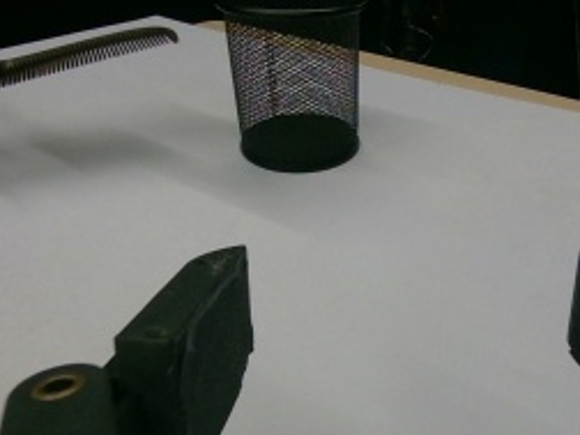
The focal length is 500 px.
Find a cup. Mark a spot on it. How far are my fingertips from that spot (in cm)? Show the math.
Where the fingertips would meet: pixel (406, 286), depth: about 11.2 cm
Cup: pixel (291, 19), depth: about 26.4 cm
Forward = object depth - fingertip depth = 26.4 - 11.2 = 15.2 cm
Right of the fingertips: about -4.9 cm
Down from the fingertips: about -13.0 cm
Straight-line distance = sqrt(forward^2 + right^2 + down^2) = sqrt(15.2^2 + (-4.9)^2 + (-13.0)^2) = 20.6 cm
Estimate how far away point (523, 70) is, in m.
1.78
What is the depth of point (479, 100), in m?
0.43
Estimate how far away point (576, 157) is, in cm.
34.8
